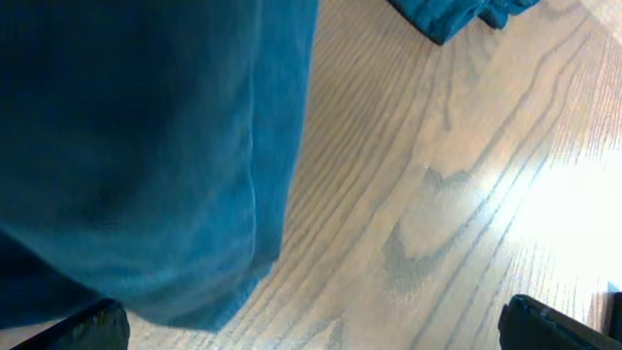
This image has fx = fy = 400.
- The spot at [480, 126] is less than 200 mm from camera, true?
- nope
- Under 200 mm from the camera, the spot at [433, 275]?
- nope
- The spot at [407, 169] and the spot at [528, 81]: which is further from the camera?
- the spot at [528, 81]
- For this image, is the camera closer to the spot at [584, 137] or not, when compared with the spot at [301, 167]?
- nope
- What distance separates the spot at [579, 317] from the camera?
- 317 mm
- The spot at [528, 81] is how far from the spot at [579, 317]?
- 227 mm
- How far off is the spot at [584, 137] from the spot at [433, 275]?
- 271 mm
